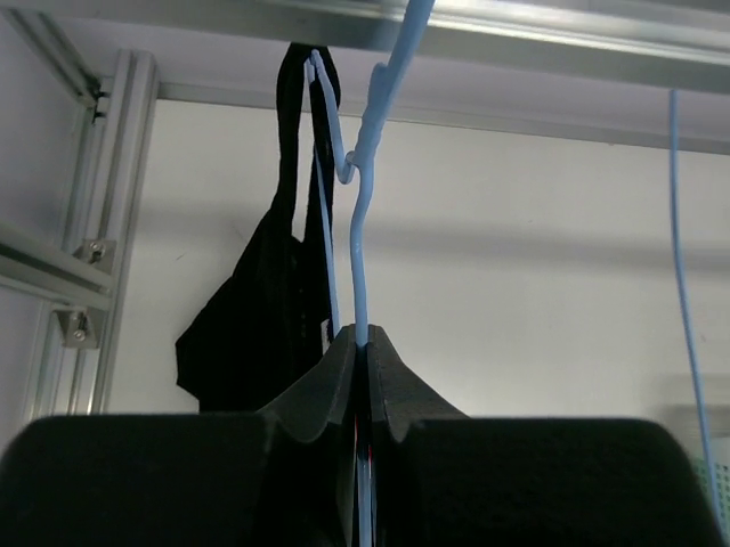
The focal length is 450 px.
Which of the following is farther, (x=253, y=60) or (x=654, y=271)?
(x=654, y=271)

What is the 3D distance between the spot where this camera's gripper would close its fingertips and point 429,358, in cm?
42.1

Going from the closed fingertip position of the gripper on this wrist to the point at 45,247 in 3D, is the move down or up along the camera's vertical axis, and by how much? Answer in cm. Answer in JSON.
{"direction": "up", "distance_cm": 4.4}

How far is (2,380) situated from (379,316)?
39.8cm

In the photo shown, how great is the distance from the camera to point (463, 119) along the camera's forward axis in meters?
0.64

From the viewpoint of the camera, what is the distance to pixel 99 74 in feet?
1.91

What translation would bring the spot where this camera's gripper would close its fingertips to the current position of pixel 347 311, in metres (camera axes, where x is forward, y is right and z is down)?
(0.404, -0.023, 0.021)

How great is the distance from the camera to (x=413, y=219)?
592 millimetres

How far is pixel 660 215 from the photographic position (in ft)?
2.13

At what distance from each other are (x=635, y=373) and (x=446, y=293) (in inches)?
10.91

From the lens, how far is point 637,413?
1.897 ft

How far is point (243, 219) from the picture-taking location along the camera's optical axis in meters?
0.56

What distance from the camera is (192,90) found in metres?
0.59

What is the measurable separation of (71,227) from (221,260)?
184 mm

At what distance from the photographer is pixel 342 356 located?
4.36 inches

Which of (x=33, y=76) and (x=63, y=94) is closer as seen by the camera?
(x=33, y=76)

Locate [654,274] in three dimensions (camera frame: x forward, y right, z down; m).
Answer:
(0.626, 0.405, -0.009)

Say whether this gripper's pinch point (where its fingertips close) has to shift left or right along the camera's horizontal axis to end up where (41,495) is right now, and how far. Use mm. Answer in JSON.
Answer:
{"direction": "left", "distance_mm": 20}

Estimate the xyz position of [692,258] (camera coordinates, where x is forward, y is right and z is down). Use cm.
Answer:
(64.0, 47.1, -3.3)

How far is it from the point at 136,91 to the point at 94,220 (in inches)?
6.78

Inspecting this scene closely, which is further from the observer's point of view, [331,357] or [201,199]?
[201,199]

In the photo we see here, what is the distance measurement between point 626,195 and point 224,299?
57.7 cm

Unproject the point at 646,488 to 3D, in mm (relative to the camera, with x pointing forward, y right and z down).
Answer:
(30, 19, 14)

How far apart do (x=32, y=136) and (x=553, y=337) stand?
0.67 meters

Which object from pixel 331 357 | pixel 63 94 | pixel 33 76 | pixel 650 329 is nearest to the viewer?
pixel 331 357

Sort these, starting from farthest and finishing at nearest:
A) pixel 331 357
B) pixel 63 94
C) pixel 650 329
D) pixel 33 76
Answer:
pixel 650 329 > pixel 63 94 > pixel 33 76 > pixel 331 357

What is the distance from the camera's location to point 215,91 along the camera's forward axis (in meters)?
0.60
